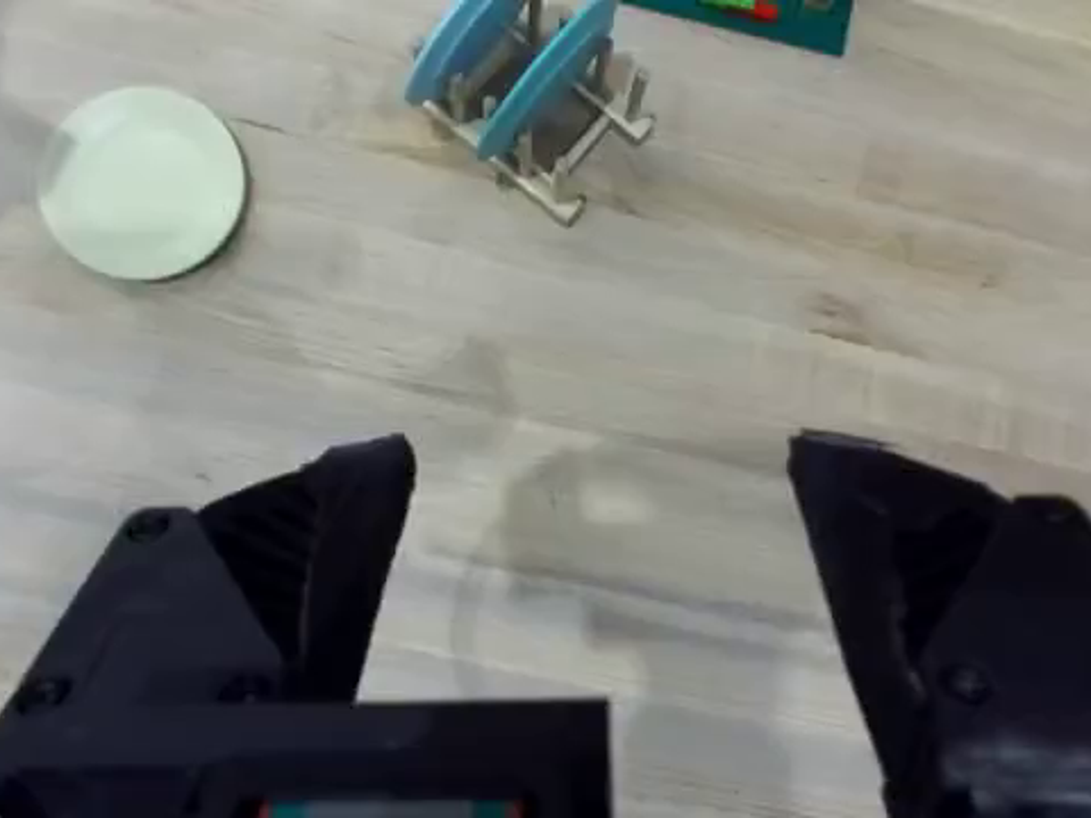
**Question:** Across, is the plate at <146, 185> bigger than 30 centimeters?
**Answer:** No.

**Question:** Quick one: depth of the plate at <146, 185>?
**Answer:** 48.9 centimeters.

